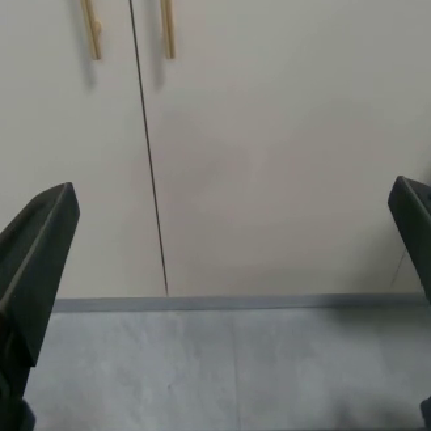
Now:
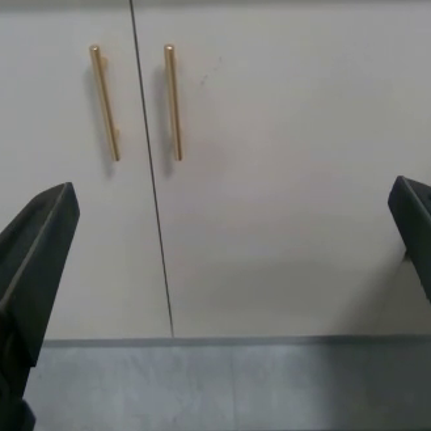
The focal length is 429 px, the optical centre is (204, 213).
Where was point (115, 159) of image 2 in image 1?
[96, 57]
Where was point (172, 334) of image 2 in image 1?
[167, 294]
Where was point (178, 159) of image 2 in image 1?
[170, 58]
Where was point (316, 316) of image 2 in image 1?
[325, 270]
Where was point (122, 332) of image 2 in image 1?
[111, 288]
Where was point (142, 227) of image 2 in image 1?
[130, 155]
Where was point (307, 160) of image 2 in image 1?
[317, 67]
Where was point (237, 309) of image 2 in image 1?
[238, 261]
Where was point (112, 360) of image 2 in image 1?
[101, 326]
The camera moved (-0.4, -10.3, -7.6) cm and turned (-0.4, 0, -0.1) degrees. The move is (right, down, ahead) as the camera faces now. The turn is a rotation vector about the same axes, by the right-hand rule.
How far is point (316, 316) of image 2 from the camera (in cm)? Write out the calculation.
Match in image 1: (325, 270)
Lens distortion: small
Without the rotation = (325, 270) rotated by (0.4, 0, 0.1) degrees = (325, 267)
Disparity in y = 267 − 316 = -49 px
Pixels from centre = 267 − 213 = 54 px
Depth = (focal length × move down − pixels from centre × move ahead) / disparity = (429 × (-10.3) − 54 × (-7.6)) / (-49) = (-4418.7 − (-410.4)) / (-49) = -4008.3 / (-49) = 81.8 cm
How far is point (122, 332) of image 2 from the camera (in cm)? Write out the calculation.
Match in image 1: (111, 288)
Lens distortion: small
Without the rotation = (111, 288) rotated by (0.4, 0, 0.1) degrees = (111, 285)
Disparity in y = 285 − 332 = -47 px
Pixels from centre = 285 − 213 = 72 px
Depth = (focal length × move down − pixels from centre × move ahead) / disparity = (429 × (-10.3) − 72 × (-7.6)) / (-47) = (-4418.7 − (-547.2)) / (-47) = -3871.5 / (-47) = 82.4 cm
